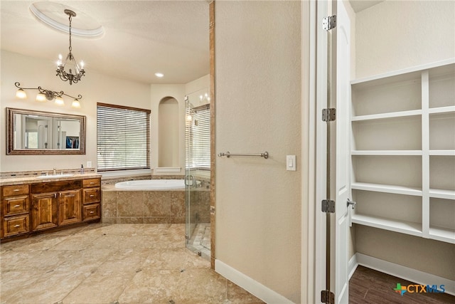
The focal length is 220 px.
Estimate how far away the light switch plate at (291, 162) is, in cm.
160.2
